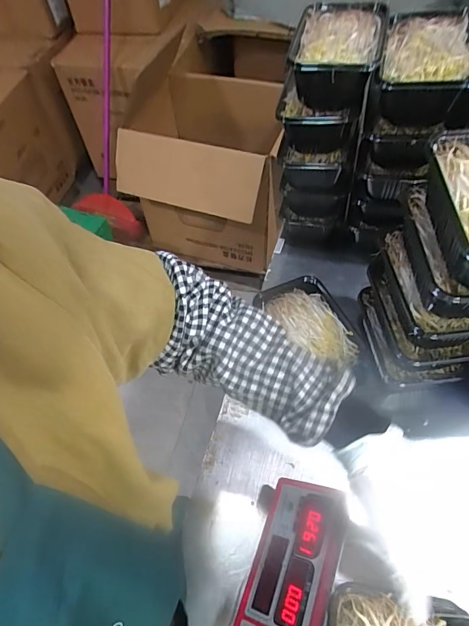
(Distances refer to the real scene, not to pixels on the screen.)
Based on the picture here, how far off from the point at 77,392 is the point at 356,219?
26.01 inches

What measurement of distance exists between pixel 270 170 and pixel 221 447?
895 millimetres

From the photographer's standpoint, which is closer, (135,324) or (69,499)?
(69,499)

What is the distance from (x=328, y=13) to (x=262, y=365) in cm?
57.1

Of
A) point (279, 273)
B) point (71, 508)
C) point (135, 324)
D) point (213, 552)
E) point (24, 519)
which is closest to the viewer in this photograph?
point (24, 519)

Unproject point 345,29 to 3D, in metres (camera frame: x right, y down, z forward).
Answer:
(0.149, -0.376, 0.589)

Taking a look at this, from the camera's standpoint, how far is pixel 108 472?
208 millimetres

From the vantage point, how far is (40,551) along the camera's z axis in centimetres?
15.9

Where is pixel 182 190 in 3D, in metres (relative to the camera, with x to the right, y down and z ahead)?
(-0.171, -0.379, 1.306)

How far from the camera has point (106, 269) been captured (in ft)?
0.874

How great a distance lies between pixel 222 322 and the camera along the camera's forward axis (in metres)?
0.323

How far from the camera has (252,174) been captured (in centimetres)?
123.9

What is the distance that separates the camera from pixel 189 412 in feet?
5.052

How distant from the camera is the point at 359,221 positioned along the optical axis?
73.9 cm

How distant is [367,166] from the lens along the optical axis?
641mm

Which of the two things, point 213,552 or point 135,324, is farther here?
point 213,552

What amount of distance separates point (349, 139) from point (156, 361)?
46.9 centimetres

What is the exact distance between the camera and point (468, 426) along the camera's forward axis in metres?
0.591

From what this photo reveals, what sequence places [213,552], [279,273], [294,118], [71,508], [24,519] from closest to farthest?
[24,519] < [71,508] < [213,552] < [294,118] < [279,273]

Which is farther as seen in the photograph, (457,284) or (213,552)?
(213,552)

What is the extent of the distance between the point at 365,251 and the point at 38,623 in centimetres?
75.4

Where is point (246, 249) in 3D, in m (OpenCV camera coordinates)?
(0.041, -0.234, 1.561)

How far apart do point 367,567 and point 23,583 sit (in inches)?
13.84
